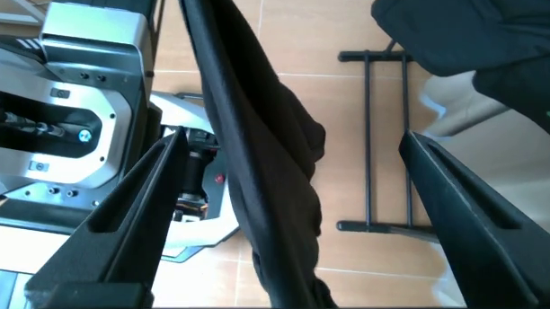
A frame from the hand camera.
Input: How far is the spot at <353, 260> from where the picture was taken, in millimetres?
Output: Looks like 1210 millimetres.
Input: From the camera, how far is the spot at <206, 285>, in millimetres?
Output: Close to 1251 millimetres.
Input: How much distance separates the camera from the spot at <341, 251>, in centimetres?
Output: Maybe 121.9 centimetres.
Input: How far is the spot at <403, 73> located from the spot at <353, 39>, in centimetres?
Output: 27.8 centimetres
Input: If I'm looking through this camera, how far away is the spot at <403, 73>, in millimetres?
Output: Maybe 1303 millimetres.
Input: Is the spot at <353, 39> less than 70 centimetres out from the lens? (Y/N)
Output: N
